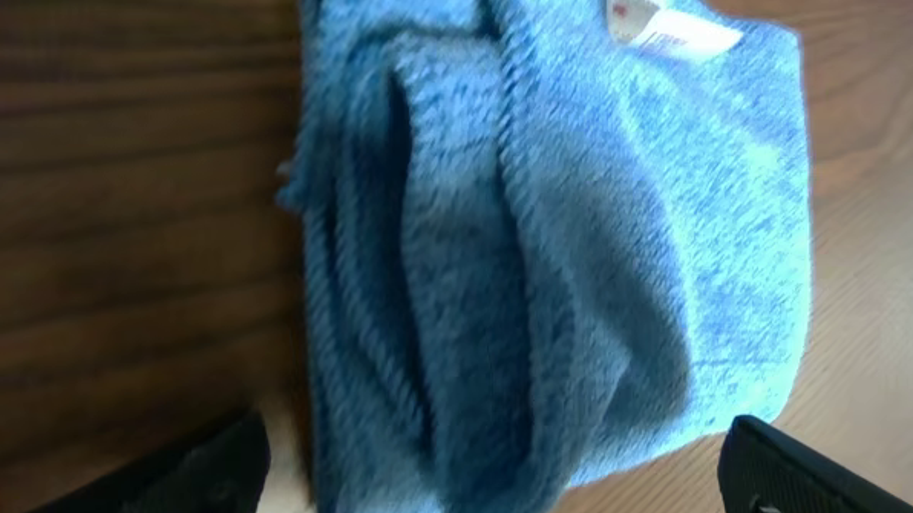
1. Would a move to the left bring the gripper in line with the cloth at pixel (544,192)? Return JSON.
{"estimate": false}
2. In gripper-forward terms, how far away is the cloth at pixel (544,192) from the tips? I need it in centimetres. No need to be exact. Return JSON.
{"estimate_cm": 1}
